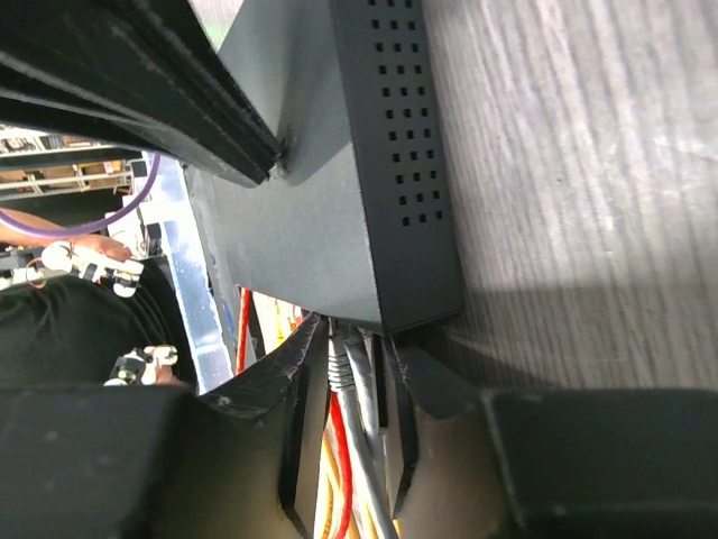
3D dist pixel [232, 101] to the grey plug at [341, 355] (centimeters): 8.5
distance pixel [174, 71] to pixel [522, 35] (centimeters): 7.2
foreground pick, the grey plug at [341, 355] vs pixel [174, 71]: pixel [174, 71]
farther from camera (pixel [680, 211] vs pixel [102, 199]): pixel [102, 199]
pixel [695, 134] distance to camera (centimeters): 6.2
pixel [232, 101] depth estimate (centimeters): 11.0
